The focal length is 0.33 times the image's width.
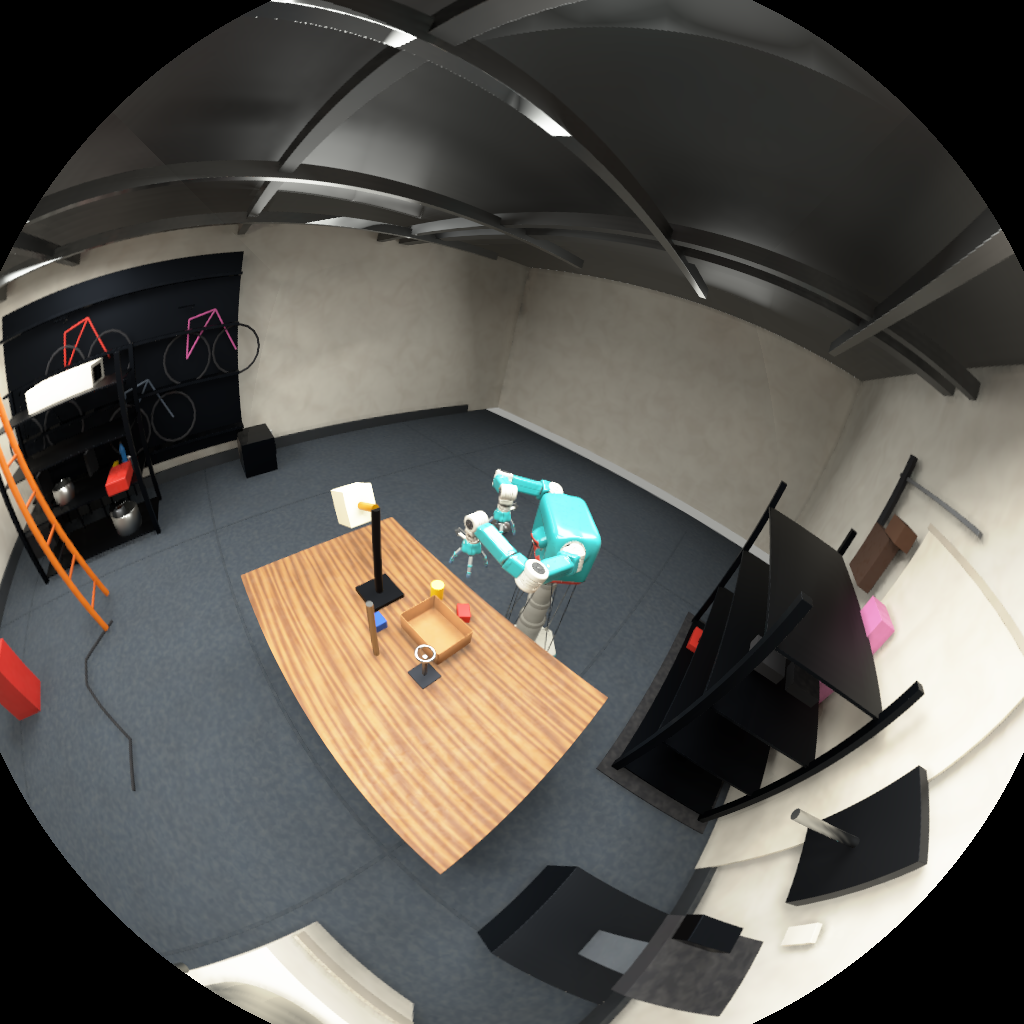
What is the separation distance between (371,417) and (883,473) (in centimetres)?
677.3

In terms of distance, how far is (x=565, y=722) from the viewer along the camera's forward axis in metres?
1.179

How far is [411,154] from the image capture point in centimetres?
129.6

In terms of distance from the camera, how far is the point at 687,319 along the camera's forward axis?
436.2 centimetres

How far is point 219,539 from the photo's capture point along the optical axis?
96.73 inches

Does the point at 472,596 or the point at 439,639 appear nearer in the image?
the point at 439,639

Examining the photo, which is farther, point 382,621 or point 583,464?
point 583,464

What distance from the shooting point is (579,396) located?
6.135 m

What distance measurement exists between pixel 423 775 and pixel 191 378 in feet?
14.807

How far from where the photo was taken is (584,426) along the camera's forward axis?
627.4cm

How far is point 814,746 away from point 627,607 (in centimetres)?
215.2

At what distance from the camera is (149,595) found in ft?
5.458

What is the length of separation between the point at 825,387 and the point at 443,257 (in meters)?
6.270

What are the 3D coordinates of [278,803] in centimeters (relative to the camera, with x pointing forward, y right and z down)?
(104.8, -127.2, 158.8)

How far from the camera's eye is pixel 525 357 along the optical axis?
6.613 metres

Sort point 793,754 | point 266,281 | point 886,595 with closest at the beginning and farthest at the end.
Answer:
point 793,754 → point 886,595 → point 266,281

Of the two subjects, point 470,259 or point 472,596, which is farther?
point 470,259

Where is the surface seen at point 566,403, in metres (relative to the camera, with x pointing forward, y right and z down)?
(6.365, 1.062, -2.115)

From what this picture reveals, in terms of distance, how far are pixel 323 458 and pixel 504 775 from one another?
4.358m

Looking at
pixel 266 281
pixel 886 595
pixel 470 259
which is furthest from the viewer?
pixel 470 259

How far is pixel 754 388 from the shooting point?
4054 millimetres

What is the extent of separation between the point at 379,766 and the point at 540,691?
715 mm

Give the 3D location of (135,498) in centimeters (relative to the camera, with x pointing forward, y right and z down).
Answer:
(238.7, -474.2, -17.0)
